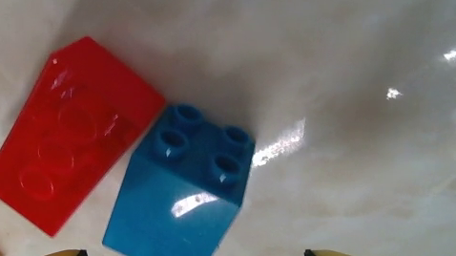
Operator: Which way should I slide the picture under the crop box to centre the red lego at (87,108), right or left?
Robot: right
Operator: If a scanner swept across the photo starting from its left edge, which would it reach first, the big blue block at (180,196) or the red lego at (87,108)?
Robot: the red lego
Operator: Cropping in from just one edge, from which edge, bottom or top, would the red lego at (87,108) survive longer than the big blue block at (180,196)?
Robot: bottom
